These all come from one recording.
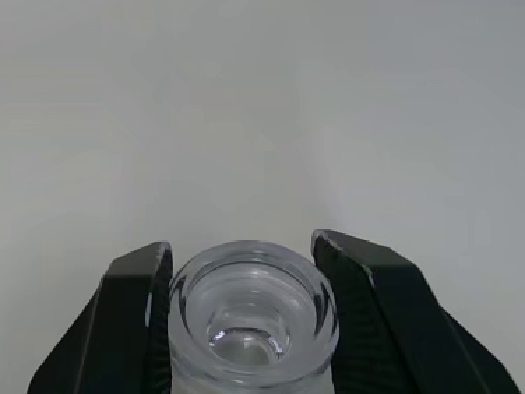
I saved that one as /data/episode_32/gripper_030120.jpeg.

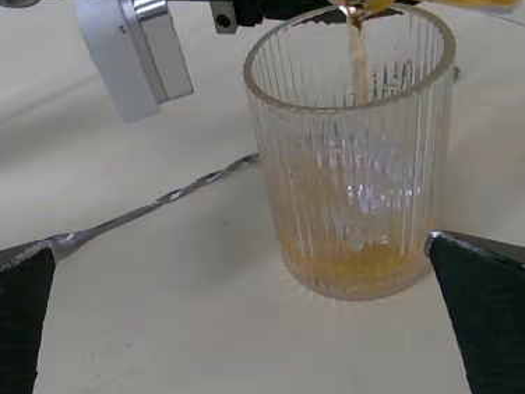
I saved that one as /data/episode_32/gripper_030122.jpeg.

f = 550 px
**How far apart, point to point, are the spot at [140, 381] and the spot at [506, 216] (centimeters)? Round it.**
17 cm

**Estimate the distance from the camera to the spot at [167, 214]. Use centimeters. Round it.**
28 cm

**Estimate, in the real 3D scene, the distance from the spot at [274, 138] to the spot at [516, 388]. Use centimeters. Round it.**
12 cm

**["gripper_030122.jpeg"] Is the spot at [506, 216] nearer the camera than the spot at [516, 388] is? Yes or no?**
No

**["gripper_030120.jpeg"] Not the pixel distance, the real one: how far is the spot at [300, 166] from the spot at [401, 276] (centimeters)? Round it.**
8 cm

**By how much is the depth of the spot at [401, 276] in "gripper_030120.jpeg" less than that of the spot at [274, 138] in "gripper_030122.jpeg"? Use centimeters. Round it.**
11 cm

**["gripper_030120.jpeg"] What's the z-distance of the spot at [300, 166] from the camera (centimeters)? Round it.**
15 cm

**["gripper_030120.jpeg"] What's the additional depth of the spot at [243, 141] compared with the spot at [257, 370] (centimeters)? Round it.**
7 cm

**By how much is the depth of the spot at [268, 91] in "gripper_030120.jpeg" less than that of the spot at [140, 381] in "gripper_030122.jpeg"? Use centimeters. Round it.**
4 cm

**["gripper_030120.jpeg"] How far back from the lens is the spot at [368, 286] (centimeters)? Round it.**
7 cm

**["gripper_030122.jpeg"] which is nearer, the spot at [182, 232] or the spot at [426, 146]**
The spot at [426, 146]

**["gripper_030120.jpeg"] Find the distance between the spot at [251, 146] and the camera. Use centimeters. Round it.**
15 cm

